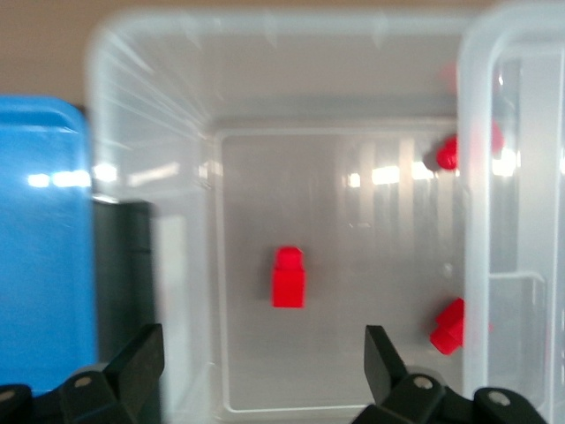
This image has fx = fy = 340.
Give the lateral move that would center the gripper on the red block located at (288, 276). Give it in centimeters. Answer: 1.3cm to the right.
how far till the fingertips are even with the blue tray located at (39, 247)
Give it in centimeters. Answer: About 19.5cm.
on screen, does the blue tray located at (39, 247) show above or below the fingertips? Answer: Above.
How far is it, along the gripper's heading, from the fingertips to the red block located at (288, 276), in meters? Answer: About 0.167m.
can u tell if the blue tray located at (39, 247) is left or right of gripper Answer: Left.
